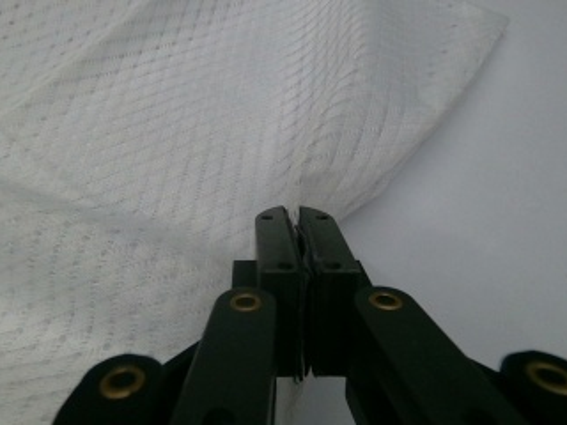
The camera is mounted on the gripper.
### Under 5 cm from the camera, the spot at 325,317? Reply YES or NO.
NO

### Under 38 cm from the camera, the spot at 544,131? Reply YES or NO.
YES

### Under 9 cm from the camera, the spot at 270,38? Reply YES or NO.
NO

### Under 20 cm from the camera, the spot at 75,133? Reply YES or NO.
YES

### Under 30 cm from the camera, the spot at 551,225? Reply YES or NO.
YES

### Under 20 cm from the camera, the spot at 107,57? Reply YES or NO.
YES

